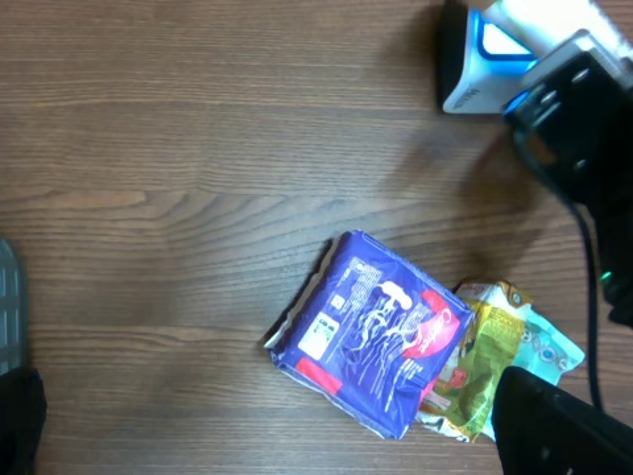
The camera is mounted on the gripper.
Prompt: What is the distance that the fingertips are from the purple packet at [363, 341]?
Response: around 0.262 m

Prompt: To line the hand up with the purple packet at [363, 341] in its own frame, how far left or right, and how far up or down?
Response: right: 0.080 m, down: 0.150 m

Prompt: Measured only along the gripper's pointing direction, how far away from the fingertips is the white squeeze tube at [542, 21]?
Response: around 0.200 m

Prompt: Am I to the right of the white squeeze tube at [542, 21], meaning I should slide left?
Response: no

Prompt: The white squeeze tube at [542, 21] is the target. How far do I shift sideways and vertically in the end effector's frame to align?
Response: right: 0.159 m, up: 0.077 m

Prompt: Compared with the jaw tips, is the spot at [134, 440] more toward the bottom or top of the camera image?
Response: bottom

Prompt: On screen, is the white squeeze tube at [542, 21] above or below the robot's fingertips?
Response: above

